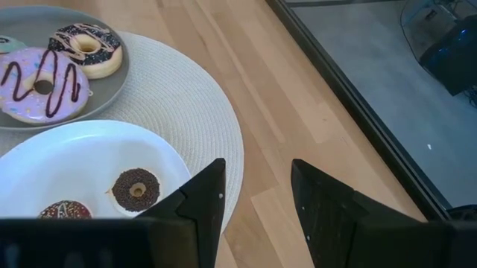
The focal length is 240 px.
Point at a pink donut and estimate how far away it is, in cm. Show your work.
Location: (33, 64)
Opposite edges: (44, 49), (44, 123)
Size in pixels = 123 - 49 = 74 px
Actual size: about 8.0 cm
Distance = focal length * actual size / size in pixels = 240 * 8.0 / 74 = 25.9 cm
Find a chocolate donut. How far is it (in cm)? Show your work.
Location: (86, 42)
Opposite edges: (63, 27), (118, 68)
Size in pixels = sqrt((118 - 63)^2 + (68 - 27)^2) = 69 px
Actual size: about 8.3 cm
Distance = focal length * actual size / size in pixels = 240 * 8.3 / 69 = 28.9 cm
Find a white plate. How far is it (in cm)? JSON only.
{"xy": [65, 166], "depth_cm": 25.4}
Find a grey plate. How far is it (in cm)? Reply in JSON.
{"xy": [30, 23], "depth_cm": 32.0}
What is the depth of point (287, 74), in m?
0.430
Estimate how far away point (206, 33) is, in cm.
42.5
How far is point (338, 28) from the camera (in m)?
2.111
